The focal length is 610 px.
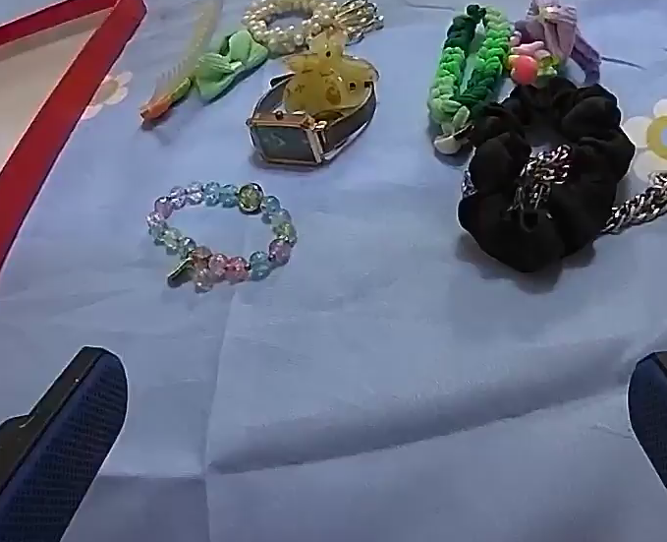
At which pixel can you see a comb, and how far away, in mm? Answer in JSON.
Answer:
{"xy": [185, 65], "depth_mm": 319}

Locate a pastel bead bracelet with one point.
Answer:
(224, 227)

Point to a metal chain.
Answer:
(651,198)

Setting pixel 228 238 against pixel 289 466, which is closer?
pixel 289 466

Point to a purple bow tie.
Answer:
(558, 30)

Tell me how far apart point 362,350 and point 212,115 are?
0.551 ft

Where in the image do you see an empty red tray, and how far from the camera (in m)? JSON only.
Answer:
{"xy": [67, 85], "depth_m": 0.328}

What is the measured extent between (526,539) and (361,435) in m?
0.058

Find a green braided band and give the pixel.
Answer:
(470, 75)

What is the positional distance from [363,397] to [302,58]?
6.06 inches

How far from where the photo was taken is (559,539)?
0.145 metres

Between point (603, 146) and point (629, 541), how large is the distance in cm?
13.0

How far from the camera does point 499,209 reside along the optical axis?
19.3 cm

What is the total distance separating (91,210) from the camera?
284mm

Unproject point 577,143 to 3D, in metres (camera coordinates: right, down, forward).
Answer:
(0.086, -0.043, 0.197)

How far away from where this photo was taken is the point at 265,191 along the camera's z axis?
25.8cm

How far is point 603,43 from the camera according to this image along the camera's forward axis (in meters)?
0.249

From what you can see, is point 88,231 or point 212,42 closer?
point 88,231

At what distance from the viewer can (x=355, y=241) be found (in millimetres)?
227

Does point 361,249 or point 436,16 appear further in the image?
point 436,16

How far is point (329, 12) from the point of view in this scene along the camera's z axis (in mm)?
321

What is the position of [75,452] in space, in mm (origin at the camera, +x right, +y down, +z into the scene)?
(-44, 32, 94)

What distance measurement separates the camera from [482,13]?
0.265m
